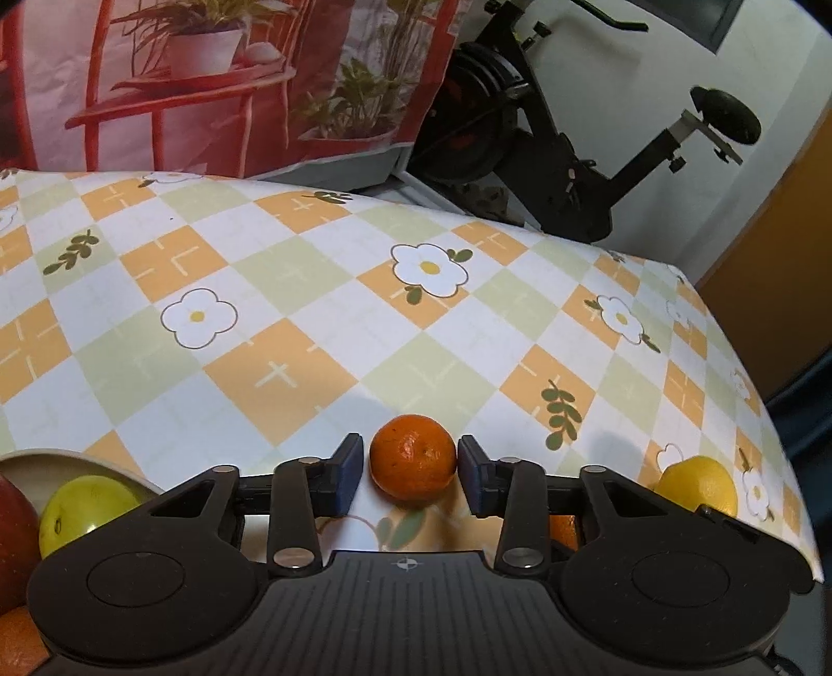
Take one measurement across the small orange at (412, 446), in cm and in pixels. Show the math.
Physical size: about 3.5 cm
Opposite edges: (412, 414), (412, 501)
Size in the image = 501 - 414 = 87 px
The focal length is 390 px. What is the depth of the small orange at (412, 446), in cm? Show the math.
Distance from the camera = focal length * physical size / size in the image = 390 * 3.5 / 87 = 15.7 cm
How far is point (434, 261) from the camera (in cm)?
27.5
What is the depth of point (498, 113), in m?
0.968
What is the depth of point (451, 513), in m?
0.167
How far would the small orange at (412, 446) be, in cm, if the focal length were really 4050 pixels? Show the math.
Distance from the camera = focal length * physical size / size in the image = 4050 * 3.5 / 87 = 162.9 cm
